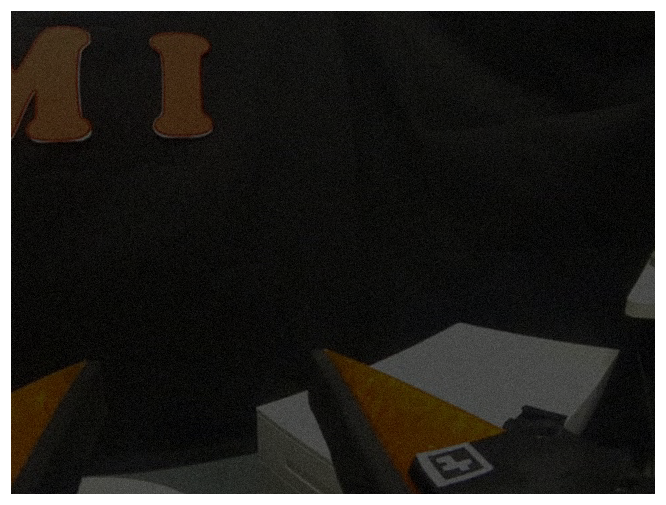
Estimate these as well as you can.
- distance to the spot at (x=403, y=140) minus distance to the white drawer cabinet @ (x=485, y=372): 0.58 meters
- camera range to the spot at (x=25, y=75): 0.77 meters
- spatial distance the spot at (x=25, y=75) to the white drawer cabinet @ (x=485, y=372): 1.23 meters
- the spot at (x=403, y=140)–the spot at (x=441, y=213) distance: 0.28 meters
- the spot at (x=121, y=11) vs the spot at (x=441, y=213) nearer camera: the spot at (x=121, y=11)
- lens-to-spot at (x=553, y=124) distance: 0.97 meters
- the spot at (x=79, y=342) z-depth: 1.00 meters
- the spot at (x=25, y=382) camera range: 0.92 meters
